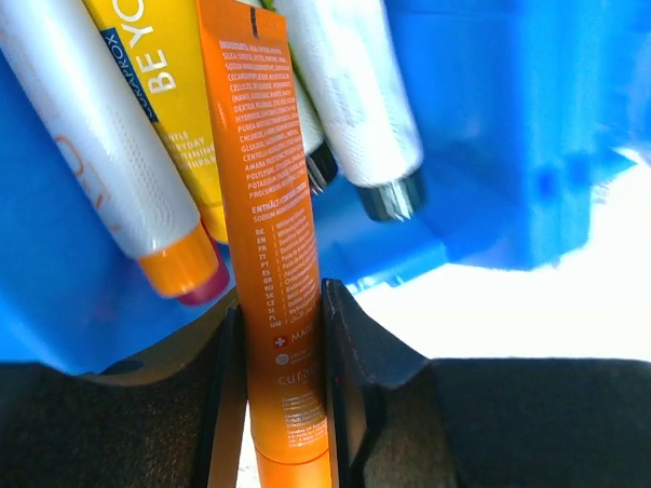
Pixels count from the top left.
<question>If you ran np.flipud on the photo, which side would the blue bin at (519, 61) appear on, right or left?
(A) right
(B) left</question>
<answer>A</answer>
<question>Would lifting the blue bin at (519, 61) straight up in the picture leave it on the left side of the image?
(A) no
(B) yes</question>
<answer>A</answer>
